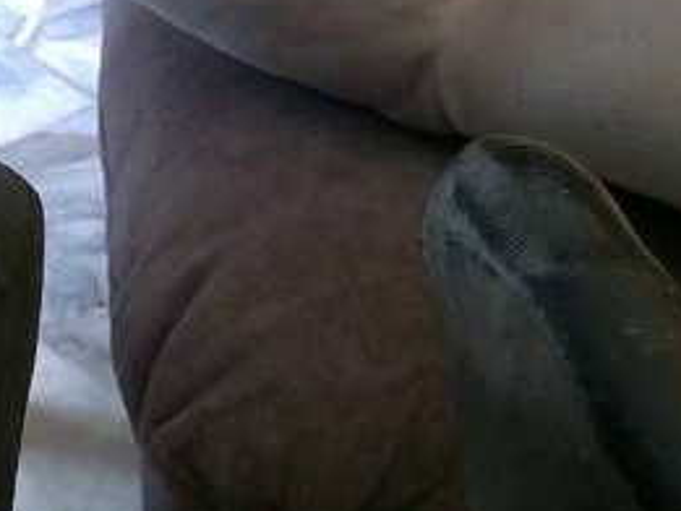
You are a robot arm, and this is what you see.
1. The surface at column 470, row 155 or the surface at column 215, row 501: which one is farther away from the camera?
the surface at column 215, row 501
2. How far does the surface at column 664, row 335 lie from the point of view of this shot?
0.073 metres
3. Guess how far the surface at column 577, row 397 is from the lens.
0.072 metres
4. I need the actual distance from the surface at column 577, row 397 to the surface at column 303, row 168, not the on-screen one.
0.265 metres
